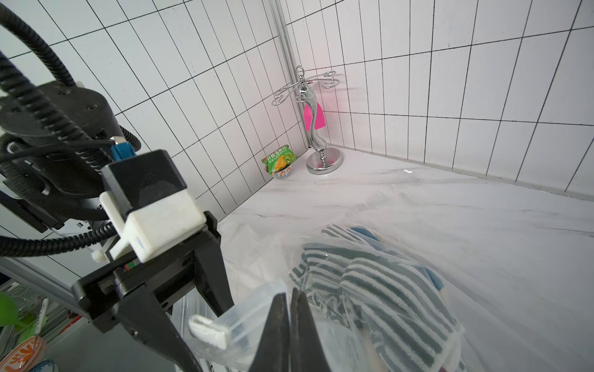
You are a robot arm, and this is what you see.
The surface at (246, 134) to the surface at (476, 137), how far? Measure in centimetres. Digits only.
72.9

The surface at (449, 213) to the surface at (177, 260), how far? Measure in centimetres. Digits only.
59.7

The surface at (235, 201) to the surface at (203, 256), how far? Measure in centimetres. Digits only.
73.8

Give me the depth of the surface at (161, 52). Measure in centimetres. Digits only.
60.5

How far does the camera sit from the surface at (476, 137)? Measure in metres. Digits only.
0.534

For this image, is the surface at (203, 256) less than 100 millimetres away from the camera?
no

